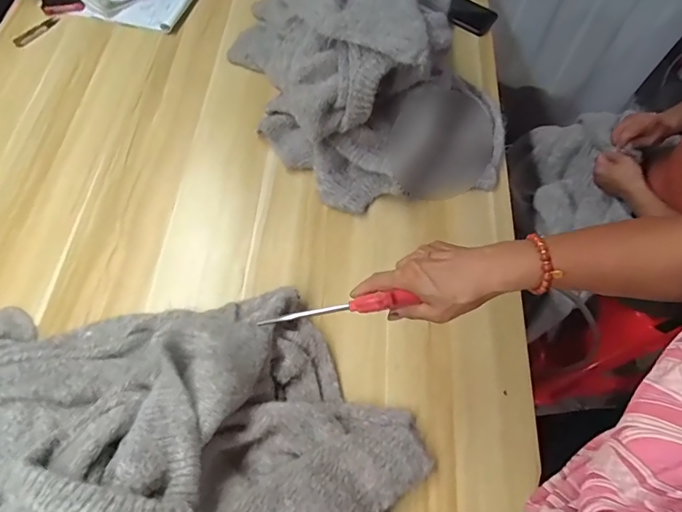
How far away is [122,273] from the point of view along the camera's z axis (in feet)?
2.264

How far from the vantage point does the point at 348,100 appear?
0.635 m

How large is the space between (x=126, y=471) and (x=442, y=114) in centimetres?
64.9

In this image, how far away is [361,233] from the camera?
2.347 ft

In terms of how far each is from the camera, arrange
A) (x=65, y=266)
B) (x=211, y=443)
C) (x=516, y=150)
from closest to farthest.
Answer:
(x=211, y=443), (x=65, y=266), (x=516, y=150)

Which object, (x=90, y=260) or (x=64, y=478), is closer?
(x=64, y=478)

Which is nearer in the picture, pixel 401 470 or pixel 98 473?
pixel 98 473

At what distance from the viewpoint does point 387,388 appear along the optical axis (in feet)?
2.028

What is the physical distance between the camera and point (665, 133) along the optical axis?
81.9 cm

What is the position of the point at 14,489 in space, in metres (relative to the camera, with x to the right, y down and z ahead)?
(-0.288, 0.207, 0.397)

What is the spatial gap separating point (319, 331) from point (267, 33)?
557 mm

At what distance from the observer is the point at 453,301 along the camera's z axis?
1.394 feet

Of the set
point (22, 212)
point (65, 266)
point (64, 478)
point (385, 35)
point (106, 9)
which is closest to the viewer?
point (64, 478)

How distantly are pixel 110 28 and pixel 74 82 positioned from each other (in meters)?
0.134

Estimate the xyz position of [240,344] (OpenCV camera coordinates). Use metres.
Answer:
(-0.115, 0.101, 0.513)

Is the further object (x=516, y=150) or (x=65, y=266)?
(x=516, y=150)

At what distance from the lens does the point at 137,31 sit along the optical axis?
86.7 centimetres

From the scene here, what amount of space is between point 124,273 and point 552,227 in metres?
0.762

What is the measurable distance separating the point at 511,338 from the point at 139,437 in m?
0.469

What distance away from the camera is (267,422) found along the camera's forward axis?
1.697 ft

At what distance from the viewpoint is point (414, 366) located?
0.627 metres

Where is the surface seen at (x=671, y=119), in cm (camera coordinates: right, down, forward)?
(61.7, -25.5, 83.7)

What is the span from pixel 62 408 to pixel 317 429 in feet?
0.966
